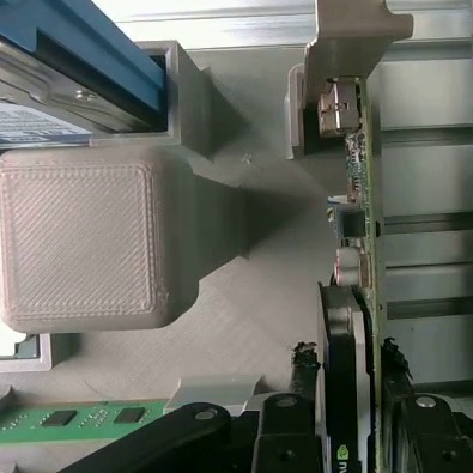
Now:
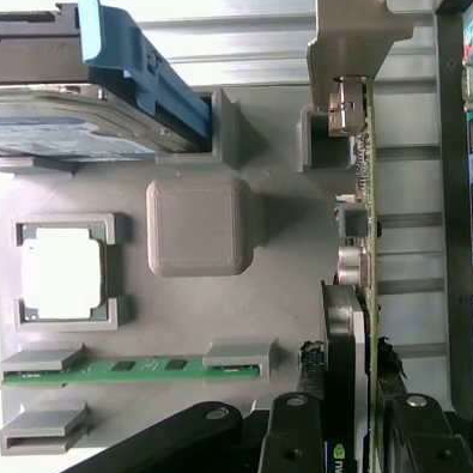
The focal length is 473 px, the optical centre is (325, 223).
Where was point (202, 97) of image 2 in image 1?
[153, 56]
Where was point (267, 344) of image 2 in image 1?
[251, 384]
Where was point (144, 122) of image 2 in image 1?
[33, 71]
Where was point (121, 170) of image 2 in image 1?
hidden
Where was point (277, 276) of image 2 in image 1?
[263, 296]
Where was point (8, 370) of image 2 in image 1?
out of view
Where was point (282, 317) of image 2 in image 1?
[270, 350]
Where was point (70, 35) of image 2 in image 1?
out of view
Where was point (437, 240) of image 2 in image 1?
out of view
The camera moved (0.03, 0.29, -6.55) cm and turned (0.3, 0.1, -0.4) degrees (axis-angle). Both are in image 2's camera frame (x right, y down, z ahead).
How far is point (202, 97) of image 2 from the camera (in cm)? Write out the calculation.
Match in image 1: (153, 56)
Lens distortion: small
With the camera's turn undone = (153, 56) rotated by (-0.3, -0.1, 0.4) degrees = (154, 57)
Disparity in x = 154 - 202 = -48 px
Pixels from centre = 154 - 325 = -171 px
Depth = (focal length * move right - pixels from centre * move ahead) / disparity = (473 * 0.03 - (-171) * (-6.55)) / (-48) = (14.19 - 1120.05) / (-48) = -1105.86 / (-48) = 23.0 cm
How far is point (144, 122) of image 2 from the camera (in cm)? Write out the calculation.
Match in image 1: (33, 71)
Lens distortion: small
With the camera's turn undone = (33, 71) rotated by (-0.3, -0.1, 0.4) degrees = (33, 72)
Disparity in x = 33 - 144 = -111 px
Pixels from centre = 33 - 325 = -292 px
Depth = (focal length * move right - pixels from centre * move ahead) / disparity = (473 * 0.03 - (-292) * (-6.55)) / (-111) = (14.19 - 1912.6) / (-111) = -1898.41 / (-111) = 17.1 cm
